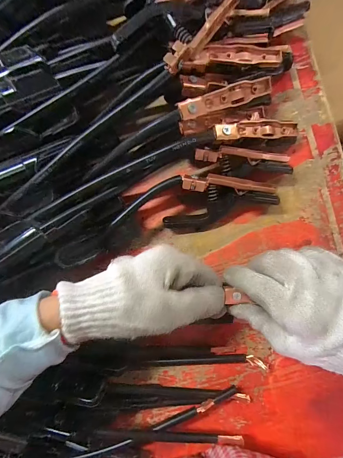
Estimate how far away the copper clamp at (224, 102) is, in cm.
24.3
